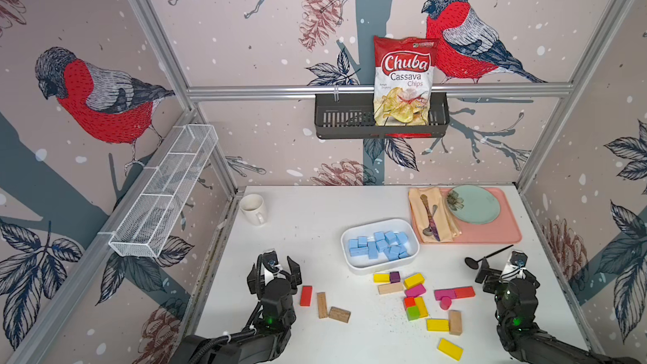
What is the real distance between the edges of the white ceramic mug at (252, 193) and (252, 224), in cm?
11.0
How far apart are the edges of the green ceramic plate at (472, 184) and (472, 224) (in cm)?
18.4
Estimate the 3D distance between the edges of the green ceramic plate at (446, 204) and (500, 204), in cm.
20.2
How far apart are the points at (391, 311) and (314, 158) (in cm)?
63.9
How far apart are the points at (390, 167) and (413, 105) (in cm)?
36.3
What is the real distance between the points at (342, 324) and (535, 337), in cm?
49.2
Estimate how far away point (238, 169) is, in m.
1.20
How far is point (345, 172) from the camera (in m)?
1.22
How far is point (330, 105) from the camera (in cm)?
92.6
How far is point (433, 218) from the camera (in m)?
1.11
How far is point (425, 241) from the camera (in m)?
1.04
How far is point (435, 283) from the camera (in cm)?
94.7
